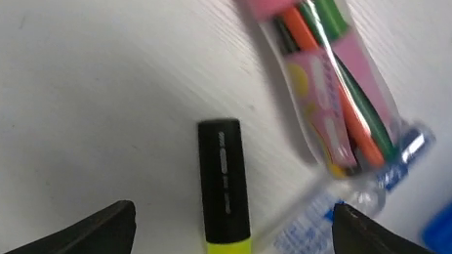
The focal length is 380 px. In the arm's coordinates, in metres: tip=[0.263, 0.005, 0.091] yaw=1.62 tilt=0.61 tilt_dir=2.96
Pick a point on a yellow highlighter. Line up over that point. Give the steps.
Yellow highlighter: pixel (221, 154)
Where the gripper would land: (217, 161)
Offset right in the image ≈ 0.002 m
Offset up in the image ≈ 0.004 m
Image right, in the arm's axes = (cos(yaw), sin(yaw)) = (cos(1.62), sin(1.62)) = (-0.049, 0.999)
Image up, in the arm's axes = (-sin(yaw), cos(yaw)) = (-0.999, -0.049)
Move = offset right × image right + offset up × image up = 0.002 × (-0.049, 0.999) + 0.004 × (-0.999, -0.049) = (-0.004, 0.002) m
Goal = tip + move = (0.263, 0.005) + (-0.004, 0.002) = (0.259, 0.007) m
Length of the move = √((-0.004)² + 0.002²) = 0.004 m
Lined up before moving (within 0.02 m)? 0.004 < 0.02, so yes
